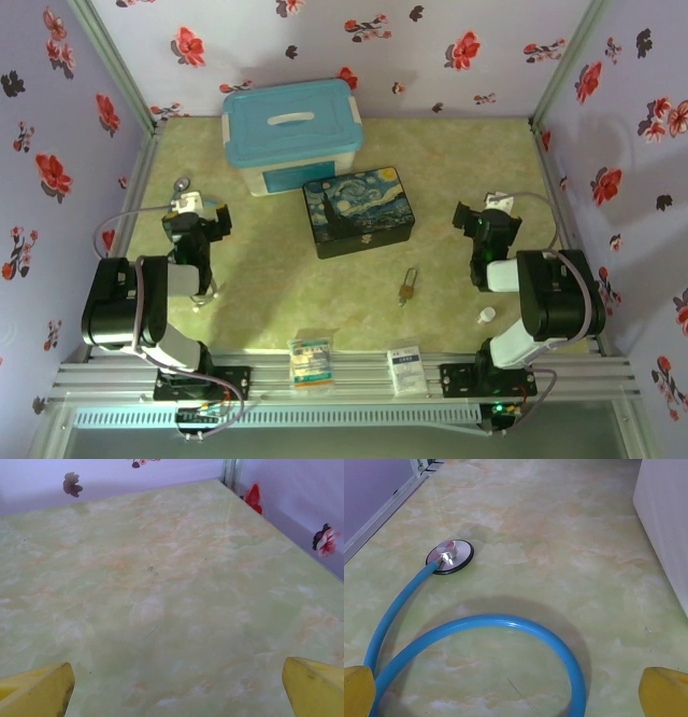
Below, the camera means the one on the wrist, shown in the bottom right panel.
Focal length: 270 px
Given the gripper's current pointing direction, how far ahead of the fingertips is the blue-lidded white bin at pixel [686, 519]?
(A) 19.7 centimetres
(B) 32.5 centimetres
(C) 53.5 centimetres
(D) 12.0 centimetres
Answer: D
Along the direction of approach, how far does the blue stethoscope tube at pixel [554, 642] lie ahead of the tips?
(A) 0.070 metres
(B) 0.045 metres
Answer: A
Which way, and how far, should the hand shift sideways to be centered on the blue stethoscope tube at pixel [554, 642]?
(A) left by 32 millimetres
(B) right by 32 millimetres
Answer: B
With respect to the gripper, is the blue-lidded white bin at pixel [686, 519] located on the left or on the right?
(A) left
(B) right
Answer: B
